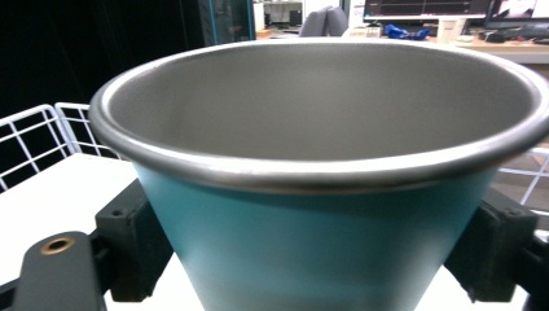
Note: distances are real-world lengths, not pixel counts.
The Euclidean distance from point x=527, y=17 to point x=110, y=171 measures one hundred eighty-eight centimetres.
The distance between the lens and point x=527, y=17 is one hundred thirty-five centimetres.
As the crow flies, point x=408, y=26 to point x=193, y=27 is one hundred ten centimetres.
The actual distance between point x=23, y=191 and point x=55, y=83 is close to one hundred ten centimetres.
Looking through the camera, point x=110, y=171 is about twenty-five centimetres away.
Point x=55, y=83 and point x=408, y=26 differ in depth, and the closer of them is point x=55, y=83.
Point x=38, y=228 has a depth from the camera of nineteen centimetres.
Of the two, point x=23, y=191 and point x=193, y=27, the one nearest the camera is point x=23, y=191.
